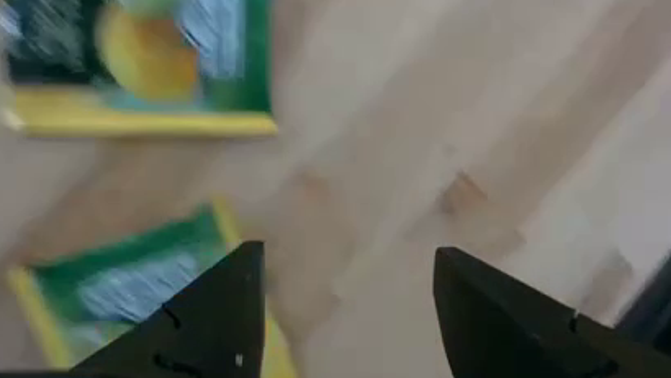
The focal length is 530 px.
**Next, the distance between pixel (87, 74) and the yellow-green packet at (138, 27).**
0.021 m.

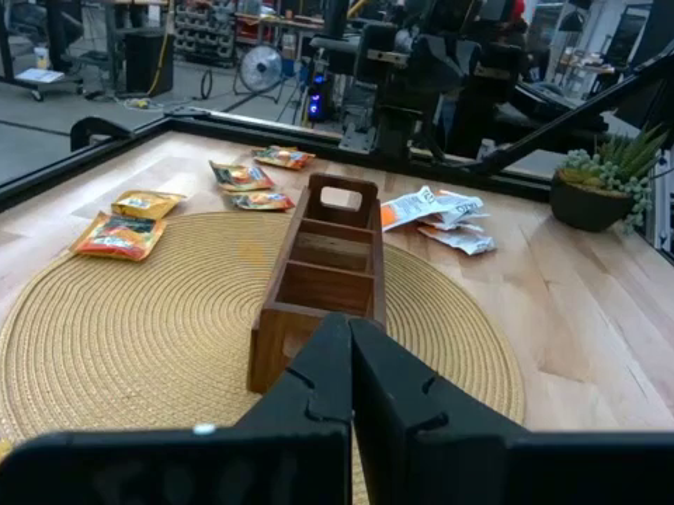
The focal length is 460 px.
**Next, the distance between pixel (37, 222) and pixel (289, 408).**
0.454 m.

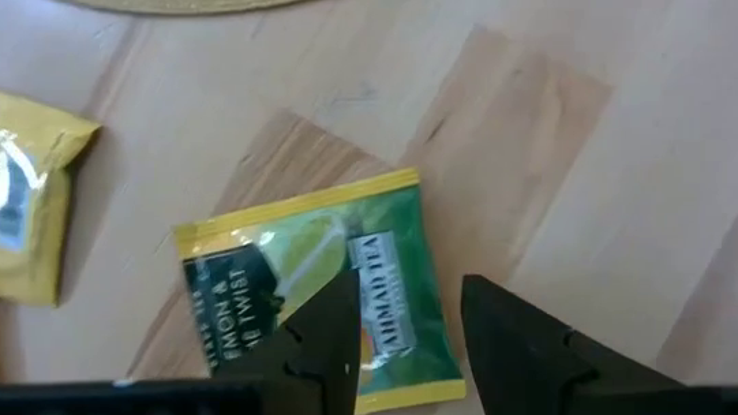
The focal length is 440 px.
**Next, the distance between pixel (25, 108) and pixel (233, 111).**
0.072 m.

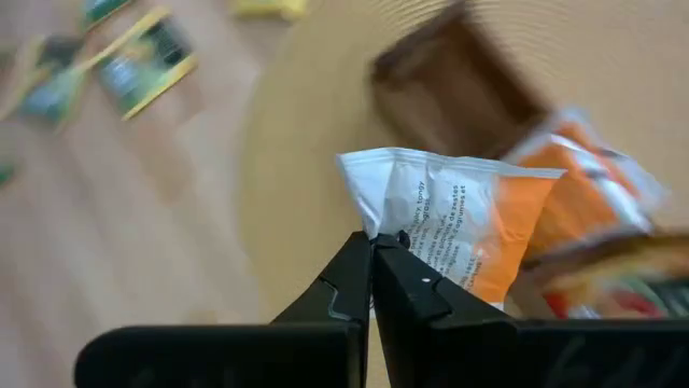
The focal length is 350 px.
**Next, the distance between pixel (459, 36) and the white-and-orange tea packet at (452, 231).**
0.162 m.

